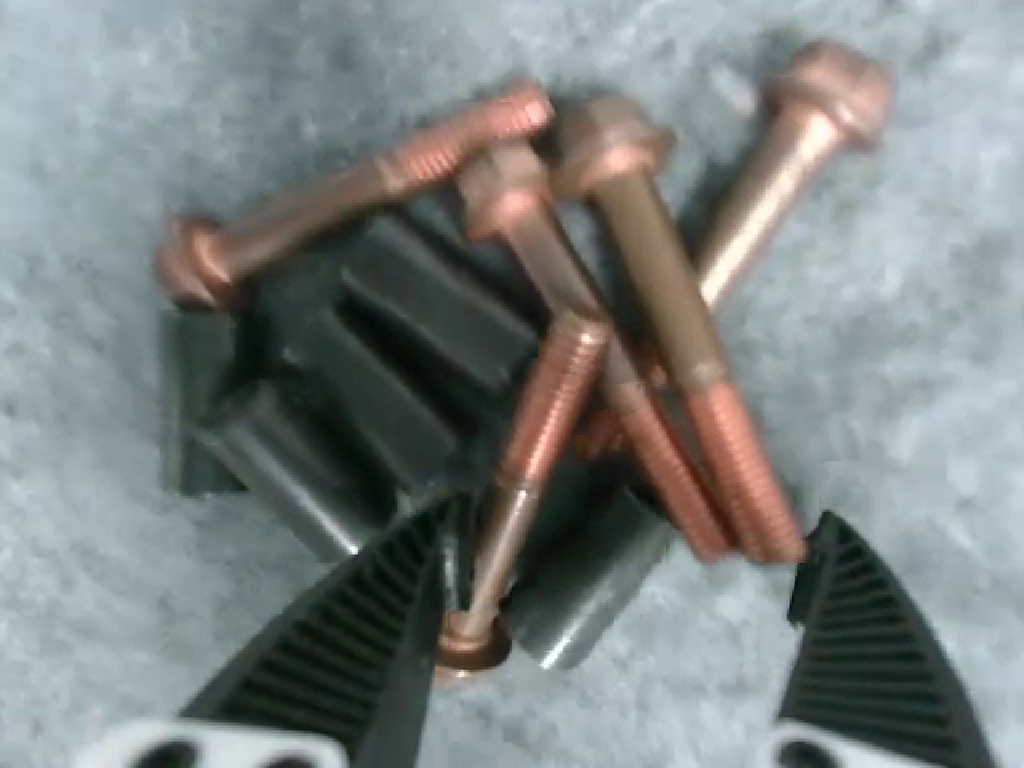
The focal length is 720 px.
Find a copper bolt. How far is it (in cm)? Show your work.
Position in the image: (204, 260)
Edge pixels: (160, 279), (544, 127)
Apparent size = √((544 − 160)² + (279 − 127)²) = 413 px
True size ≈ 7.2 cm
Distance from the camera = focal length × true size / apparent size = 720 × 7.2 / 413 = 12.6 cm
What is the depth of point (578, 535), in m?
0.132
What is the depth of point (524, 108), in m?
0.115
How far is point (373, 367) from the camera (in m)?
0.127
